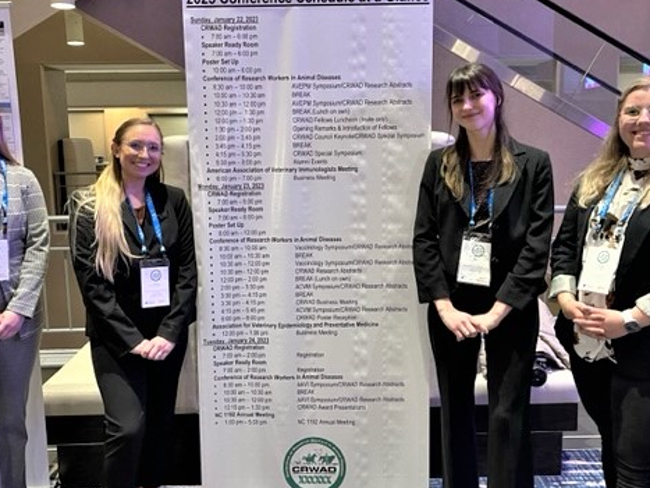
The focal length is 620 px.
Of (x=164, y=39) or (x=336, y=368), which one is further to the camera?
(x=164, y=39)

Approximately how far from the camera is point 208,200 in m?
2.33

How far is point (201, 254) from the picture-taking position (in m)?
2.35

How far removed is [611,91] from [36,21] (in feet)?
15.4

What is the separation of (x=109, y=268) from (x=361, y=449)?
1.21m

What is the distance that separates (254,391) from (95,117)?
27.0 ft

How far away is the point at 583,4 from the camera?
6.90 metres

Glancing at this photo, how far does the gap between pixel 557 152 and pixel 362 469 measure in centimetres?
473

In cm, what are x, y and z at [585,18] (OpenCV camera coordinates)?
(292, -252, 686)

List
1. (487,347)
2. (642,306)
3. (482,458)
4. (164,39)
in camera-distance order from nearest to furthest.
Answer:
(642,306)
(487,347)
(482,458)
(164,39)

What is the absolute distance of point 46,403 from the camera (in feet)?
8.86

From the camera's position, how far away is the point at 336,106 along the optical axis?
228 cm

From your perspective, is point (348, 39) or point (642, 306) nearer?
point (642, 306)

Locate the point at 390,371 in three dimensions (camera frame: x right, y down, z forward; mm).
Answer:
(255, 497, 2422)

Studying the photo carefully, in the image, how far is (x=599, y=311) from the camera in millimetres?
1812

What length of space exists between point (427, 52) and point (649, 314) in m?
1.15

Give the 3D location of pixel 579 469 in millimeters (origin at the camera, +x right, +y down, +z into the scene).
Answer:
(1165, 1027, 2856)

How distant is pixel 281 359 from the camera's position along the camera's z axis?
2419 mm

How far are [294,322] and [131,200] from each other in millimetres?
762

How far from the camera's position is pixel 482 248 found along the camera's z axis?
202cm

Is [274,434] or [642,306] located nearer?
[642,306]

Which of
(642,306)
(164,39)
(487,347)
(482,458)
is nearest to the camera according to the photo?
(642,306)

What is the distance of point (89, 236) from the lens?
82.0 inches
